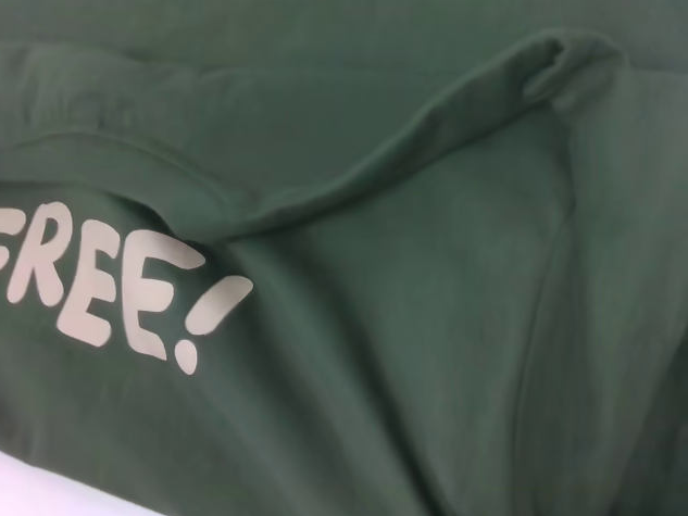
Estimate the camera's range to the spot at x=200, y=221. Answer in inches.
roughly 11.3 inches
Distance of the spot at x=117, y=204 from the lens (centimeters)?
roughly 31.2 centimeters
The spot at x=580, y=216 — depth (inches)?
roughly 9.1 inches
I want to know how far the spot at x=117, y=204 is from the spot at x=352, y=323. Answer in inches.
roughly 5.4 inches
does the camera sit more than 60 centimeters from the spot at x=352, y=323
no
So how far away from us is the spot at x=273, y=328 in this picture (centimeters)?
roughly 25.9 centimeters
